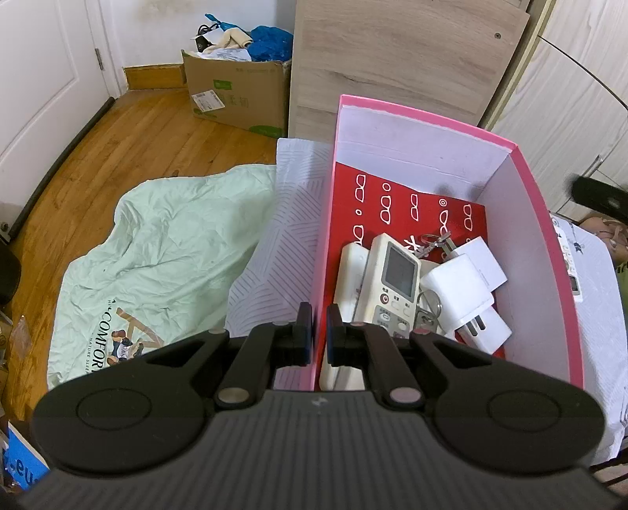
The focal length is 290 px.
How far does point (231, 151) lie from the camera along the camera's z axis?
2.703ft

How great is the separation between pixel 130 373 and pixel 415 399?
6.9 centimetres

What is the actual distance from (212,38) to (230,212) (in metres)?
0.586

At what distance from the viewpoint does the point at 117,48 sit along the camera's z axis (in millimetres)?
809

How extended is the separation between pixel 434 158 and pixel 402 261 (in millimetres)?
137

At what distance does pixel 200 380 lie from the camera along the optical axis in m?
0.067

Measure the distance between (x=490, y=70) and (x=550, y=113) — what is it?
0.579 feet

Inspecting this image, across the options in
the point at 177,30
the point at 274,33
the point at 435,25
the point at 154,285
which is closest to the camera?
the point at 435,25

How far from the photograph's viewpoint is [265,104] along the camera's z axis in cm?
74.8

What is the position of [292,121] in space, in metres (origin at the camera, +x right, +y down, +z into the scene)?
(-0.064, -0.311, 0.699)

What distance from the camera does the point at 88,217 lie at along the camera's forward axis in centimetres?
64.7

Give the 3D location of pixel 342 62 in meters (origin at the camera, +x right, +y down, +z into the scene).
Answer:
(0.052, -0.386, 0.537)

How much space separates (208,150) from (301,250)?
695 mm

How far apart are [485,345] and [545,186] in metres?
0.684

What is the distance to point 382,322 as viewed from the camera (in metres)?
0.200

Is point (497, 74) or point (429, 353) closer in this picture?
point (429, 353)

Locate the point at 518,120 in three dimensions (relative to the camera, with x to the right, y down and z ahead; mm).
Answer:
(450, -278, 502)

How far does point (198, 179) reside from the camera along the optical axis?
0.714 metres

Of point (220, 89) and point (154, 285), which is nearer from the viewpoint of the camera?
point (154, 285)

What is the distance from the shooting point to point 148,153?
2.607ft

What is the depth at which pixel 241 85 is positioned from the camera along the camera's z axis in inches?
27.87

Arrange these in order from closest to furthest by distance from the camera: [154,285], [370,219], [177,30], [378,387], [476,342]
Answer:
[378,387] → [476,342] → [370,219] → [154,285] → [177,30]

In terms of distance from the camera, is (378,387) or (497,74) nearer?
(378,387)
